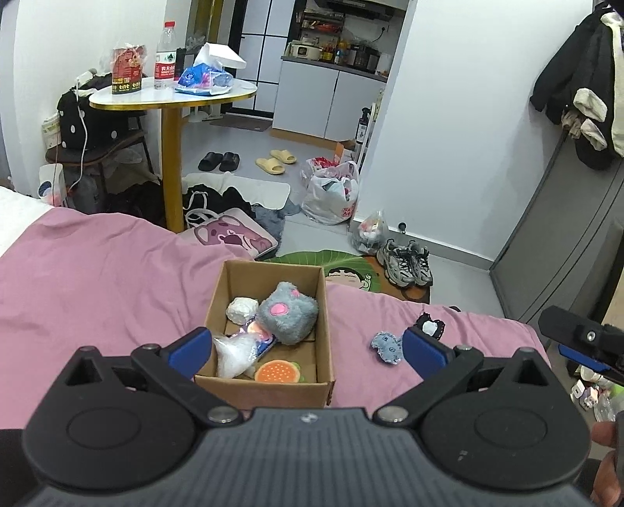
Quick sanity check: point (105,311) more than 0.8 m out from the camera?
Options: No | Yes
No
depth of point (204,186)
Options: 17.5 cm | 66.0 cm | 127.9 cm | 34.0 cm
127.9 cm
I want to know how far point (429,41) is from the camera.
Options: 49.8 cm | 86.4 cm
86.4 cm
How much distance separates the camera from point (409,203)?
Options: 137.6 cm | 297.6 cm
137.6 cm
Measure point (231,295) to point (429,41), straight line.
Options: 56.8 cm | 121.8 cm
121.8 cm
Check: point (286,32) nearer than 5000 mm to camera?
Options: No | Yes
Yes
